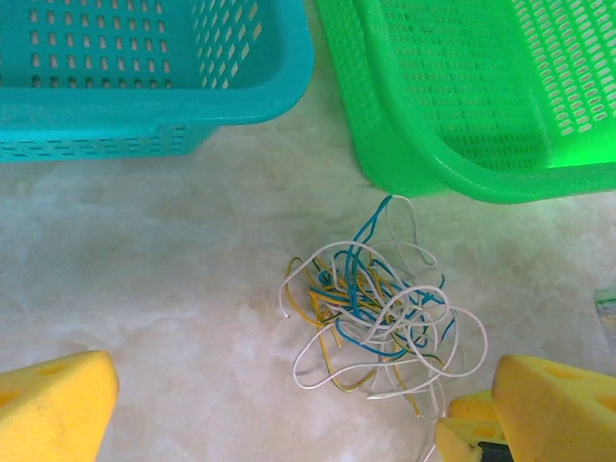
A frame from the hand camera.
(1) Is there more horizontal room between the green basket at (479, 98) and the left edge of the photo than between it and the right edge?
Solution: yes
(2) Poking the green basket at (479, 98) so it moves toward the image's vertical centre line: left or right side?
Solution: right
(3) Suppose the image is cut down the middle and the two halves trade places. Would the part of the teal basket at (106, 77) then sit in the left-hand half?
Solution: no
